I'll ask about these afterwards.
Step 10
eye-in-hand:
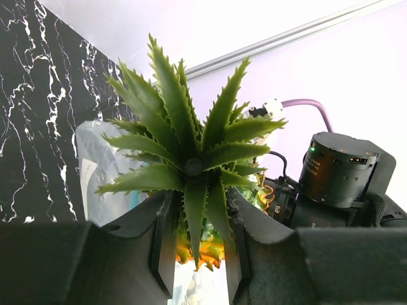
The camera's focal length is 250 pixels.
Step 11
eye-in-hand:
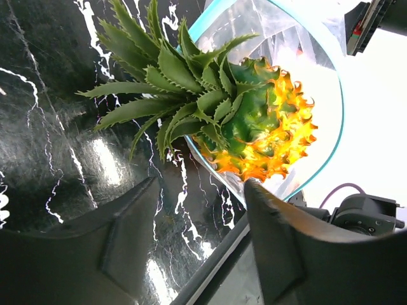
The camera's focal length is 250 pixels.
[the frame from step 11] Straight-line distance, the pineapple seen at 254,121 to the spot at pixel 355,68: 0.491 m.
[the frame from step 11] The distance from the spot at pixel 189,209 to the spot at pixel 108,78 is 0.135 m.
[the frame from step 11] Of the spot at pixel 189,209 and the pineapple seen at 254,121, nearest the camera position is the pineapple seen at 254,121.
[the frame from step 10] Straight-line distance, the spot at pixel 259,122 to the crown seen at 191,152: 0.034 m.
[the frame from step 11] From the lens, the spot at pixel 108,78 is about 0.172 m away.
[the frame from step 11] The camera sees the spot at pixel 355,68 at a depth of 0.524 m.
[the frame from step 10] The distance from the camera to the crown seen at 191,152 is 0.114 m.
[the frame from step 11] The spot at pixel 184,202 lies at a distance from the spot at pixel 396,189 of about 0.584 m.
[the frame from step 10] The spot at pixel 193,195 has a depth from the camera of 0.112 m.
